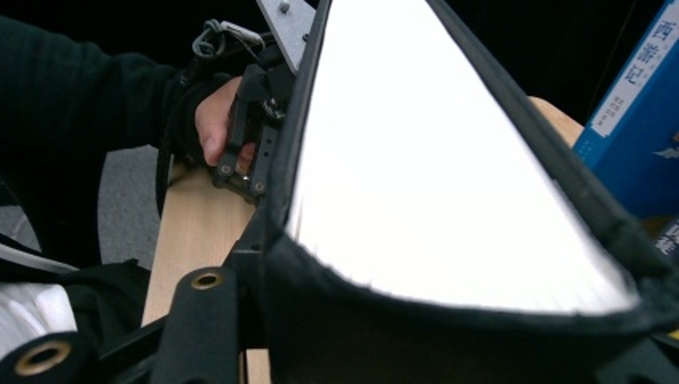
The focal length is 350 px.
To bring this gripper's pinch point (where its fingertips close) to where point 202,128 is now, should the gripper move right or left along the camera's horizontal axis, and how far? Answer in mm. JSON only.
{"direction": "left", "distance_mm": 111}

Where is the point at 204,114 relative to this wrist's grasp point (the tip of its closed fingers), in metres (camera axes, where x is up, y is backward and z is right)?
(0.066, -0.153, -0.112)

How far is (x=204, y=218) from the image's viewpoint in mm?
310

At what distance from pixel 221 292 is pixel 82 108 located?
1.145ft

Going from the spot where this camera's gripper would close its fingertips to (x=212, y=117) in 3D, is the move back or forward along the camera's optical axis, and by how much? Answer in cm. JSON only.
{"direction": "forward", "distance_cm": 14.6}

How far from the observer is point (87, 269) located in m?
0.310

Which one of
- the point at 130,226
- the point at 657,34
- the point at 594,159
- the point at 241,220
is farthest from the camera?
the point at 130,226

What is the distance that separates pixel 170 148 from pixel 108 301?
138mm

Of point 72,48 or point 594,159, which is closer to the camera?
point 594,159

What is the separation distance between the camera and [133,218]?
3.741 ft

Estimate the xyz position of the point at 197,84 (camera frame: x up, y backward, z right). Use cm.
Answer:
(8.7, -27.9, -11.3)

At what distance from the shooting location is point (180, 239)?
288 millimetres

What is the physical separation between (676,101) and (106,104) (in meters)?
0.452

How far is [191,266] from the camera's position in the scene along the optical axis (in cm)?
27.0

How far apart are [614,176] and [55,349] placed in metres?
0.325

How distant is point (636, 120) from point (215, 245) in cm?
31.9

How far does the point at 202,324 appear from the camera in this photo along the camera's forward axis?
0.214 ft

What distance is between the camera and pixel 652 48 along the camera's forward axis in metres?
0.216

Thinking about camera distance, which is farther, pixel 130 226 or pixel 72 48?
pixel 130 226

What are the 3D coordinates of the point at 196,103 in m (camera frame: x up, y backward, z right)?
(0.071, -0.278, -0.114)

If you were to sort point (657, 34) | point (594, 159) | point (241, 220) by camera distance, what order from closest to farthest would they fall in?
point (657, 34) < point (594, 159) < point (241, 220)

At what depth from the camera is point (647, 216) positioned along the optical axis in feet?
0.918

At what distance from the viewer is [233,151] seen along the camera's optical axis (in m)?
0.234

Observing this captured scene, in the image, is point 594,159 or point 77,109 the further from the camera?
point 77,109

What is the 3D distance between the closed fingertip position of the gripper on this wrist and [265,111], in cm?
14.5

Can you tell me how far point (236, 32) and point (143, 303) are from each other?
22.7 centimetres

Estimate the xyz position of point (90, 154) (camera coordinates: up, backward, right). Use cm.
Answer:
(4.0, -36.8, -26.4)
